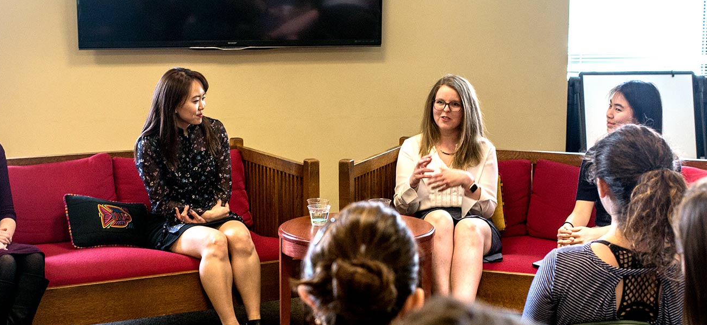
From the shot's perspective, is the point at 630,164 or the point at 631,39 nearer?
the point at 630,164

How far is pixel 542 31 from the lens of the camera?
5189 millimetres

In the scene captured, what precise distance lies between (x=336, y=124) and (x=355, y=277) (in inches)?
148

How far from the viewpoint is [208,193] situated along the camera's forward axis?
357 cm

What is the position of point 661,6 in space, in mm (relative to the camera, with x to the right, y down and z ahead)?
(2008, -1015, 5446)

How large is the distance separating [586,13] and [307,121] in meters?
1.99

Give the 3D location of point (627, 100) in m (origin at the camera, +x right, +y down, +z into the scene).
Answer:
(1.16, -0.26, 3.51)

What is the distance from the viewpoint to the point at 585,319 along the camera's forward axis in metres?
1.91

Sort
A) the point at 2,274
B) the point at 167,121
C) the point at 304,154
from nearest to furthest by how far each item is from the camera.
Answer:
the point at 2,274 → the point at 167,121 → the point at 304,154

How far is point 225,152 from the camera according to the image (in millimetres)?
3614

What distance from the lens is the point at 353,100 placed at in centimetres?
489

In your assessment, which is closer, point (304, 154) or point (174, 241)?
point (174, 241)

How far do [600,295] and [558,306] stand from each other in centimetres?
11

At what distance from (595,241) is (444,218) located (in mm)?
1495

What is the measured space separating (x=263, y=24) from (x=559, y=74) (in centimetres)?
194

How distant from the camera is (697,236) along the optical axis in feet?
4.20

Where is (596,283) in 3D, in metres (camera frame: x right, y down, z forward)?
(0.55, 0.28, 1.88)

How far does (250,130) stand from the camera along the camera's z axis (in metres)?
4.69

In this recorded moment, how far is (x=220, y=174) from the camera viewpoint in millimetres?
3579

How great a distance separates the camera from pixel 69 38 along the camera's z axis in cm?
426

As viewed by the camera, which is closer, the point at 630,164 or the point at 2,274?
the point at 630,164

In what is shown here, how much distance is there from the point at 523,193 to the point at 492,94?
134 cm

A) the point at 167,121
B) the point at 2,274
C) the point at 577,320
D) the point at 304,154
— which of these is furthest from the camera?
the point at 304,154
